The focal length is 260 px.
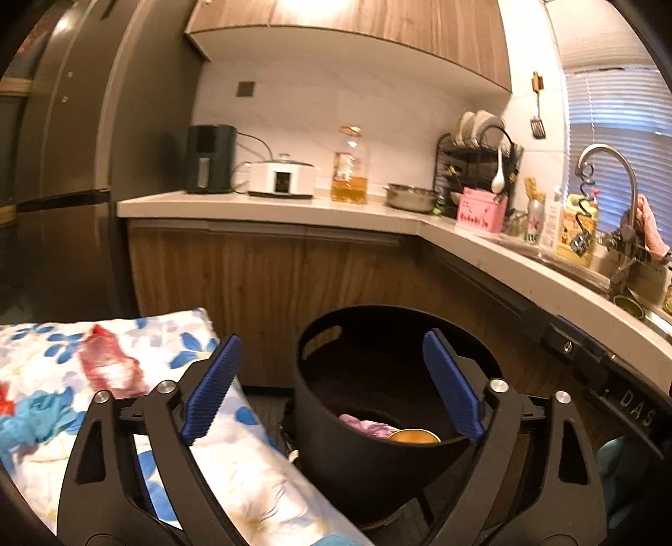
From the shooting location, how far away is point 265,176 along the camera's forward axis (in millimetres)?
873

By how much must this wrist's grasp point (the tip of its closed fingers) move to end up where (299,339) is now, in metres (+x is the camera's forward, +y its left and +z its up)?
(0.116, 0.033, -0.037)

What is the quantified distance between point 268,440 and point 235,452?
42 millimetres

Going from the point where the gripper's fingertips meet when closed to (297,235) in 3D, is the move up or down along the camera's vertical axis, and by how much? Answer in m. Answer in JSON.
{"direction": "up", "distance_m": 0.126}

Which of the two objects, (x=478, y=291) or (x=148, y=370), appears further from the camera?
(x=478, y=291)

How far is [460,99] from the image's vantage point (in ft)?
3.687

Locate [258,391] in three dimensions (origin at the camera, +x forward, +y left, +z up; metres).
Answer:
(0.945, 0.309, -0.515)

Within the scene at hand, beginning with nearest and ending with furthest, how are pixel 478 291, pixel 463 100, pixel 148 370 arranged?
pixel 148 370, pixel 478 291, pixel 463 100

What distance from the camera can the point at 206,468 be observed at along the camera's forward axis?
0.492 ft

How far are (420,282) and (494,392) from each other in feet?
2.403

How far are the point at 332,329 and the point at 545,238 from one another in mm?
868

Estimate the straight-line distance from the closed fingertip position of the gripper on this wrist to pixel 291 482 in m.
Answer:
0.164

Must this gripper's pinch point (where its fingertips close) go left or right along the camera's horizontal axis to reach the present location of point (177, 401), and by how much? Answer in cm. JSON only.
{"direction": "left", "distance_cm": 5.1}

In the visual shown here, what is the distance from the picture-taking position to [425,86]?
3.568 feet

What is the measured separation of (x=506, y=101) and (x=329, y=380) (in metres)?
1.441

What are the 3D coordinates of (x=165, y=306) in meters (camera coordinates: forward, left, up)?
(0.737, 0.578, -0.136)

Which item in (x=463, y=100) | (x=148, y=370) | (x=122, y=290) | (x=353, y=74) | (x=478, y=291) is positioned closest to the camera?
(x=148, y=370)

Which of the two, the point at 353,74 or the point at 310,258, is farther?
the point at 353,74

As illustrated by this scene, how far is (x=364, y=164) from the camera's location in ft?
3.333

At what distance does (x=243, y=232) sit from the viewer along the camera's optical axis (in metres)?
0.701

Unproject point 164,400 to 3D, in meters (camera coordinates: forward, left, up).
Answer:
(0.061, 0.055, -0.043)

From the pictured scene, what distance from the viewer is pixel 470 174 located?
3.885ft

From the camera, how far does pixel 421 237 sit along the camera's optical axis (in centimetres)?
75.6

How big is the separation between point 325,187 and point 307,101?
0.454m

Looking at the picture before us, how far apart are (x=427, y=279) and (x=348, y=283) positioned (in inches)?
9.53

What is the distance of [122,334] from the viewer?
293mm
